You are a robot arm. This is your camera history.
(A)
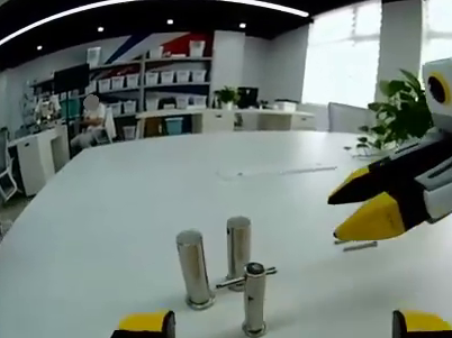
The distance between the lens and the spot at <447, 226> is 26.6 cm.
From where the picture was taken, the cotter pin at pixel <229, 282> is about 19.0 cm away.
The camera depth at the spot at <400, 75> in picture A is 208.6 cm.
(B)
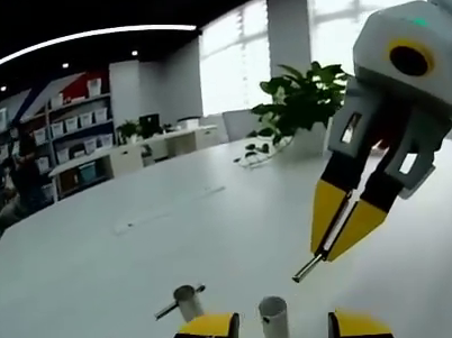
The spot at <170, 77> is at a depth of 531.8 cm.
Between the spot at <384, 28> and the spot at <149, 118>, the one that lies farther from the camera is the spot at <149, 118>.
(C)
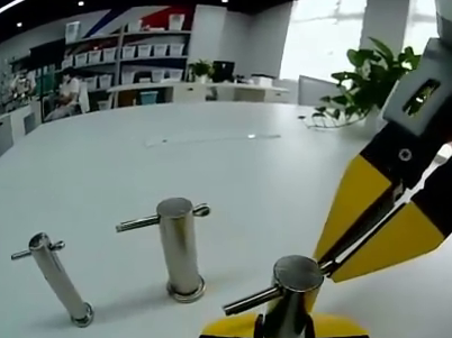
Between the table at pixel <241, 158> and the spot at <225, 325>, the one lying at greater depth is the table at pixel <241, 158>.
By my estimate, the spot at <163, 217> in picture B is 48.4 cm from the camera.
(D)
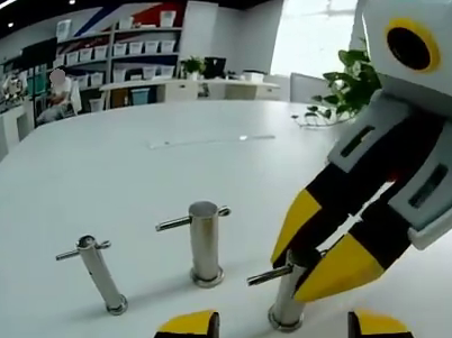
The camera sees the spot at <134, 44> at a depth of 415.7 cm.
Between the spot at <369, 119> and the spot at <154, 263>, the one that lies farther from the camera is the spot at <154, 263>.
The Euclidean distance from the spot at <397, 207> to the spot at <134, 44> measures 525.0 cm.
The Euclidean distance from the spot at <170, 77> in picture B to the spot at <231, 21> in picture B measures 225.1 cm.
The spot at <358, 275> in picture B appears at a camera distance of 22.2 cm.
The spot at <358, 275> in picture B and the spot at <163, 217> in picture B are 38.7 cm apart.
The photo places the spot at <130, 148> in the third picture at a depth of 41.8 cm.
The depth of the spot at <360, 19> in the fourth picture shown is 221.1 cm.
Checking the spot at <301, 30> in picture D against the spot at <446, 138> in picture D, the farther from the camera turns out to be the spot at <301, 30> in picture D.
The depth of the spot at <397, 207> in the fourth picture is 8.6 cm.
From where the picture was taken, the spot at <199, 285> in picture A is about 16.8 cm away.
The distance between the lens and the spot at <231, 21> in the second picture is 354.1 cm.
